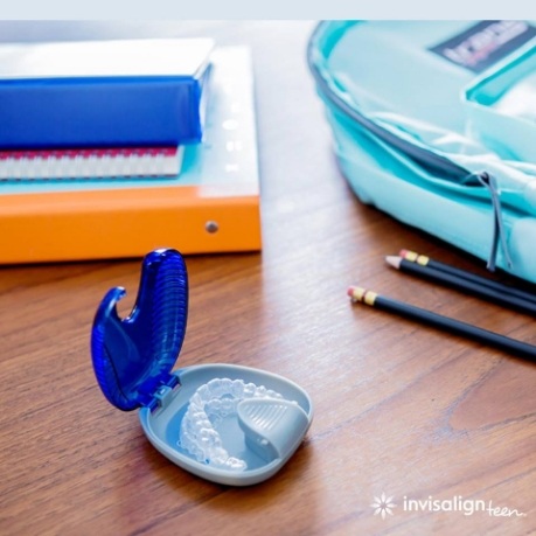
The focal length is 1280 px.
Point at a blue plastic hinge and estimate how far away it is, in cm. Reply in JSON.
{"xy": [164, 394], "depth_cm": 57.1}
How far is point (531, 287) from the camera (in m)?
0.647
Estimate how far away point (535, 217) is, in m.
0.633
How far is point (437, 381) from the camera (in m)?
0.593
